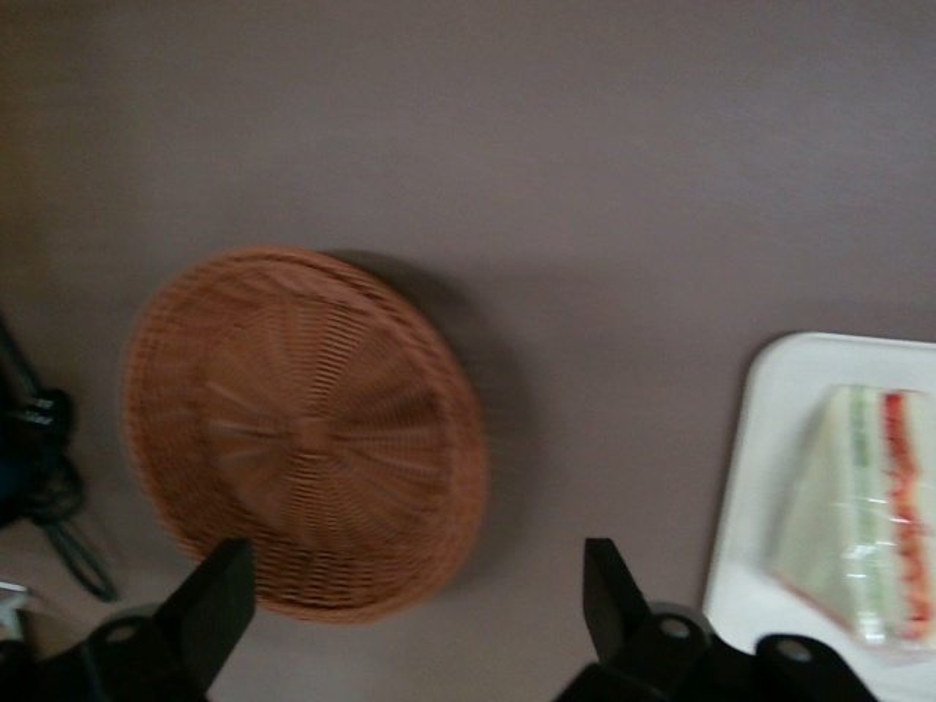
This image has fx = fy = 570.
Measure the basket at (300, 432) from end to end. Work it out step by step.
Real size ≈ 28.4 cm
Edges: (213, 259), (399, 608)
Size in pixels = √((399 − 213)² + (608 − 259)²) = 395 px
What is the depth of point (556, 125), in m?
0.356
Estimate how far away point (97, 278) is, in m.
0.484
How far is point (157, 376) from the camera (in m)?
0.442
